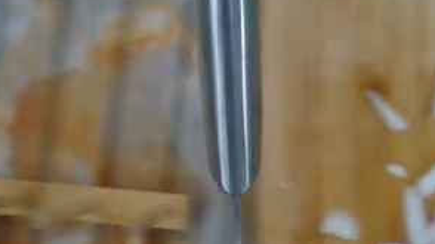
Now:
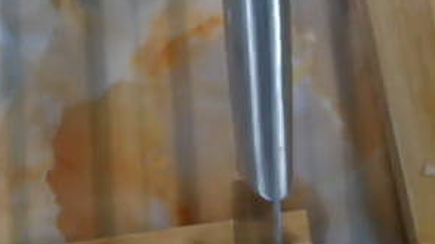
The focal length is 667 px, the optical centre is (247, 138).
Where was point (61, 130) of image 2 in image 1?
[24, 96]
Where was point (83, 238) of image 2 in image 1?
[25, 179]
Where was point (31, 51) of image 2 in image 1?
[14, 32]
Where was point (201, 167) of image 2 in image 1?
[121, 145]
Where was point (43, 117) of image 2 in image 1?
[13, 83]
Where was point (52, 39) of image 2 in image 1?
[31, 26]
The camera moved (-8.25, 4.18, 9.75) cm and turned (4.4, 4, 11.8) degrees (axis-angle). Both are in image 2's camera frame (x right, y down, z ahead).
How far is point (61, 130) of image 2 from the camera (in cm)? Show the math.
Same point in image 1: (24, 96)
Lens distortion: small
Without the rotation = (24, 96) rotated by (-4.4, -4, -11.8) degrees = (-28, 199)
Disparity in x = -28 - 61 = -89 px
Pixels from centre = -28 - 247 = -275 px
Depth = (focal length × move right - pixels from centre × move ahead) / disparity = (667 × (-8.25) - (-275) × 9.75) / (-89) = (-5502.75 - (-2681.25)) / (-89) = -2821.5 / (-89) = 31.7 cm
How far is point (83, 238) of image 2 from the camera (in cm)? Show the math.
Same point in image 1: (25, 179)
Lens distortion: small
Without the rotation = (25, 179) rotated by (-4.4, -4, -11.8) degrees = (-11, 283)
Disparity in x = -11 - 83 = -94 px
Pixels from centre = -11 - 247 = -258 px
Depth = (focal length × move right - pixels from centre × move ahead) / disparity = (667 × (-8.25) - (-258) × 9.75) / (-94) = (-5502.75 - (-2515.5)) / (-94) = -2987.25 / (-94) = 31.8 cm
